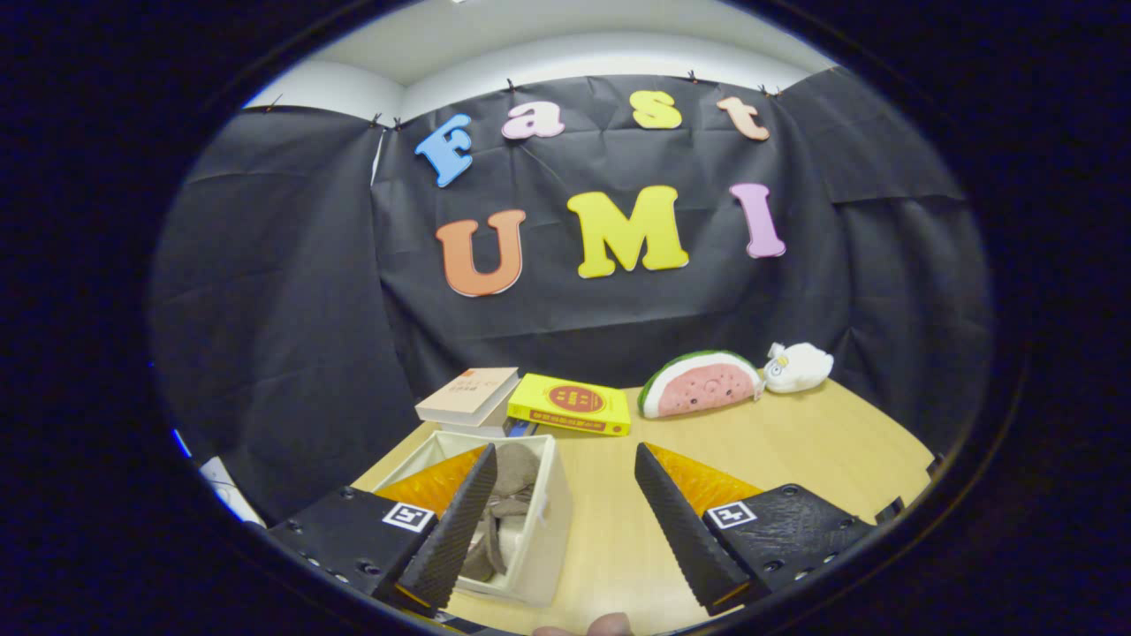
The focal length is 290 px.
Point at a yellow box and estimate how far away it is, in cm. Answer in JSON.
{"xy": [559, 403], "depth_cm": 58.7}
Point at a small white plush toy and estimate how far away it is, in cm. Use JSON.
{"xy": [799, 367], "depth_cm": 52.7}
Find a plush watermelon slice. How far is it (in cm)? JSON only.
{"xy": [709, 378], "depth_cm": 57.8}
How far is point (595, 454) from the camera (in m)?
0.51
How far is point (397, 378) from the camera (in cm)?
91.0
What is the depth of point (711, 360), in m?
0.59
